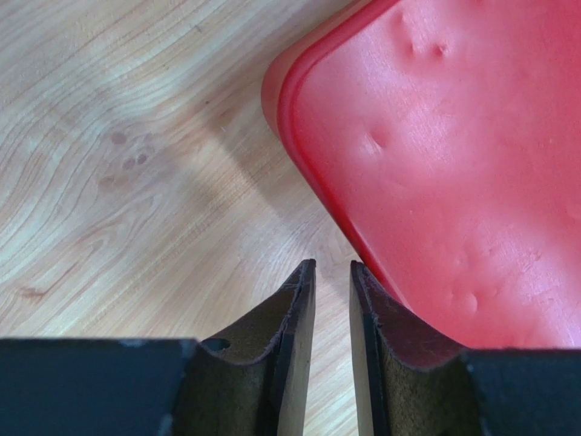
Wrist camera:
With respect to the gripper tips, the lateral displacement of the red lid seen at <497, 125> is 6 cm right.
Measured along the approach axis, the fingertips are short of the red lid seen at <497, 125> by 4 cm.
